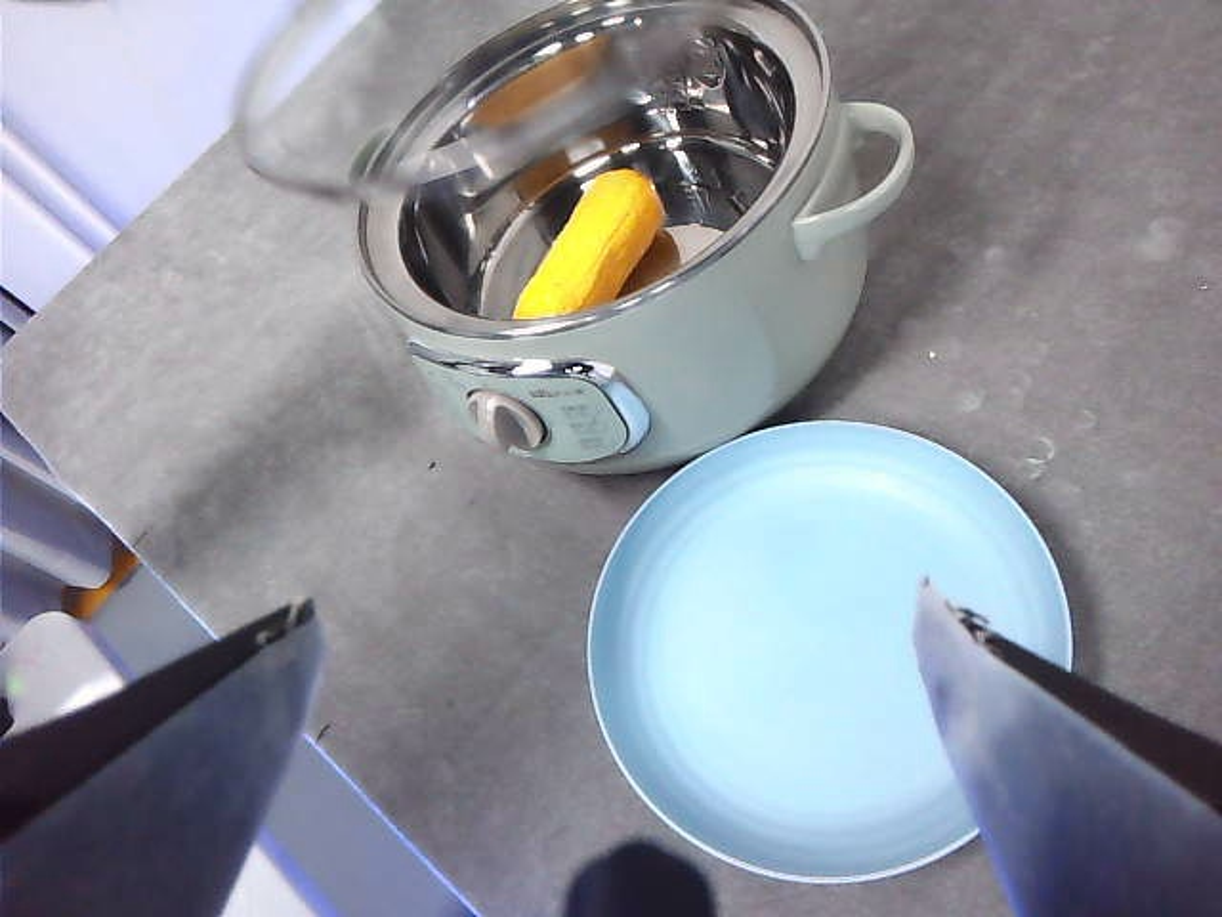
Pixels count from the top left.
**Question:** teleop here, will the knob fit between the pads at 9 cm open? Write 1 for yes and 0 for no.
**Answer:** 1

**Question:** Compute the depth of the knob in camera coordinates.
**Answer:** Along the camera's viewing axis, the knob is 39.7 cm out.

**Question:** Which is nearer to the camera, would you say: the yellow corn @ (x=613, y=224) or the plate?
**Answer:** Between the yellow corn @ (x=613, y=224) and the plate, the one that comes first in depth is the plate.

